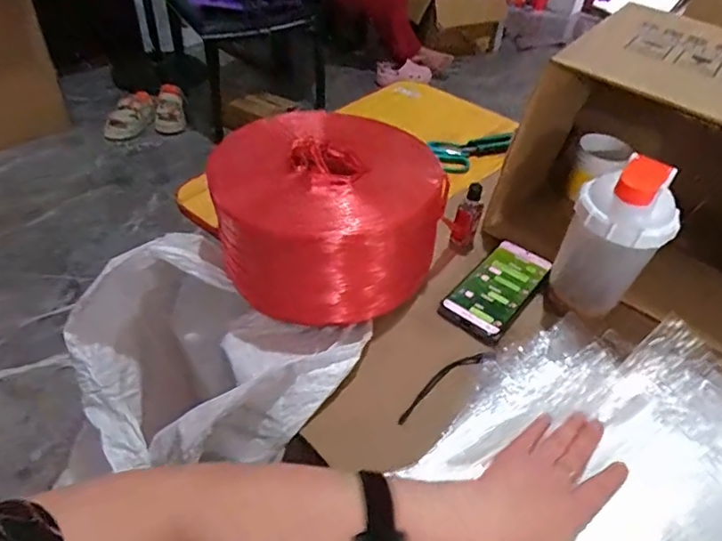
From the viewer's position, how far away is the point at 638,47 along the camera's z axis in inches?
23.54

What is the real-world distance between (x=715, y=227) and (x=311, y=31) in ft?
5.70

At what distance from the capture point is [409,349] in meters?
0.57

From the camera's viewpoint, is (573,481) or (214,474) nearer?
(214,474)

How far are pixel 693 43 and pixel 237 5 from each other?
52.87 inches

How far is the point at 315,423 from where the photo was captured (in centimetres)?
50.4

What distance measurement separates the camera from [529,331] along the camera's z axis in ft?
1.99

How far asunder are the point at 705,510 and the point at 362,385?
31.1 cm

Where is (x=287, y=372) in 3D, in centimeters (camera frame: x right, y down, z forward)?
(-7.0, 9.7, 50.5)

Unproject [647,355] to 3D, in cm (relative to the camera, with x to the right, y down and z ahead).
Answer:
(28.2, 8.4, 52.1)

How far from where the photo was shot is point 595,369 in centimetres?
51.3

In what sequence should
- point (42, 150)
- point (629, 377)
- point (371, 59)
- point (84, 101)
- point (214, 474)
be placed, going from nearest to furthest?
point (214, 474), point (629, 377), point (42, 150), point (84, 101), point (371, 59)

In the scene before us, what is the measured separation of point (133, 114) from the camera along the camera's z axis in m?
1.93

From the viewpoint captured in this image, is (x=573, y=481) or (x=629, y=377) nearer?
(x=573, y=481)

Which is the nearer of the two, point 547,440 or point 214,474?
point 214,474

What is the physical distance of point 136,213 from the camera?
1725 millimetres

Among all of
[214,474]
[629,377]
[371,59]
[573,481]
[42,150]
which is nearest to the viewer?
[214,474]

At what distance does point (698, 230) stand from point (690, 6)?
1.99m

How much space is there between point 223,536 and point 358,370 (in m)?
0.22

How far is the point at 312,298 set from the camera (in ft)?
1.83

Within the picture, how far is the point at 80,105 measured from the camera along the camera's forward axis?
6.590 ft

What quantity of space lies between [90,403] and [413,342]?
0.37m

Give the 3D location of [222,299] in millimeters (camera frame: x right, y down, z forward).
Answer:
(-198, 41, 754)
